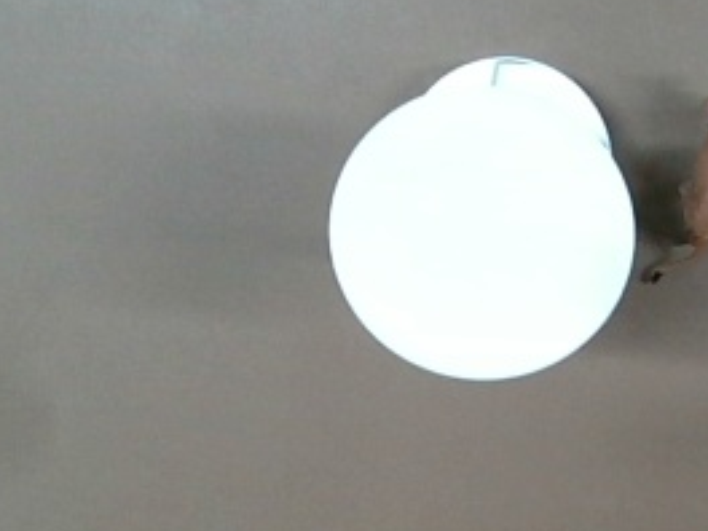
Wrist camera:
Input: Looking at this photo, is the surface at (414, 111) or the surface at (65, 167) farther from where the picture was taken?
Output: the surface at (65, 167)
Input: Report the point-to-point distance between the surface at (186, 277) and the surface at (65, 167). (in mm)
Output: Close to 95 millimetres.
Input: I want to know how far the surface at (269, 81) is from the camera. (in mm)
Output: About 627 millimetres from the camera.
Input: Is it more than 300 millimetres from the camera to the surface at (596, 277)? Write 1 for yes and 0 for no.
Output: 1
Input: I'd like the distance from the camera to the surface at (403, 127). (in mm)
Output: Estimated at 396 millimetres.
